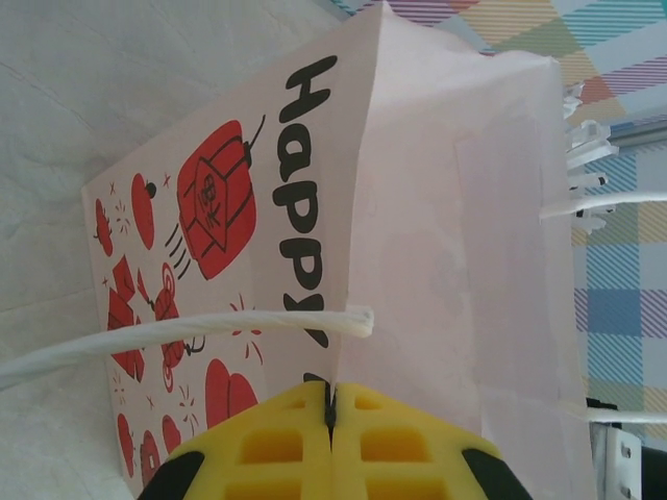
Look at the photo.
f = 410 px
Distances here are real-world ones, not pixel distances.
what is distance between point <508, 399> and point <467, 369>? About 2.1 cm apart.
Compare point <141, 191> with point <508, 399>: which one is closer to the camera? Closer: point <141, 191>
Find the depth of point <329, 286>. Roughly 6.9 cm from the viewpoint.
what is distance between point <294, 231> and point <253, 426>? 3.5 cm
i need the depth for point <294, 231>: It's 7.7 cm away.
